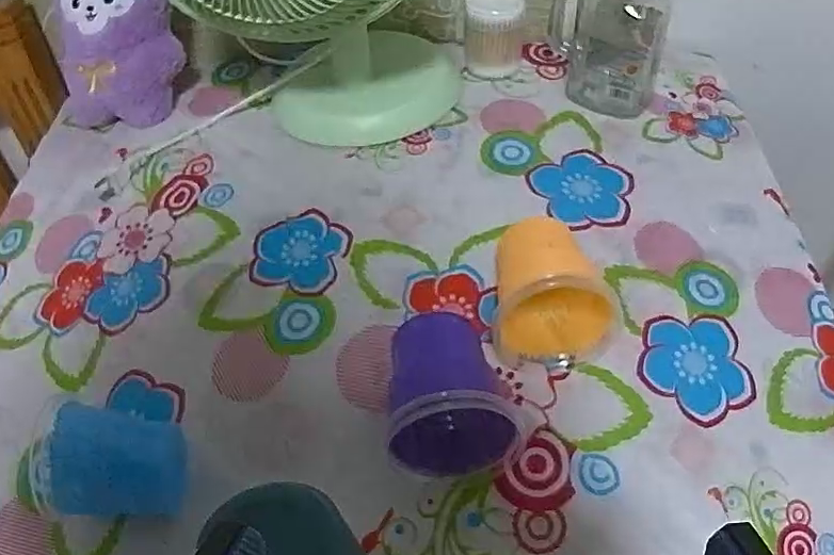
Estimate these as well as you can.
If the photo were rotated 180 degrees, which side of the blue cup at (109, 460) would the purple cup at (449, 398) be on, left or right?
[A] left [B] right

[A] left

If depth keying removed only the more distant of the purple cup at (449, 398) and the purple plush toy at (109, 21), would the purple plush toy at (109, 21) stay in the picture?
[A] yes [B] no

[B] no

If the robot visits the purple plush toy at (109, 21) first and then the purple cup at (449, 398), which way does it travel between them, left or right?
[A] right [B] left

[A] right

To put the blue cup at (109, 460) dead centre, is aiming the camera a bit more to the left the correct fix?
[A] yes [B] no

[A] yes

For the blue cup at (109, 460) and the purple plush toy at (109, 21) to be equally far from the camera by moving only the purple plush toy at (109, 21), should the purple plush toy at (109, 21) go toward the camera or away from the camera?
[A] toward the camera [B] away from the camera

[A] toward the camera

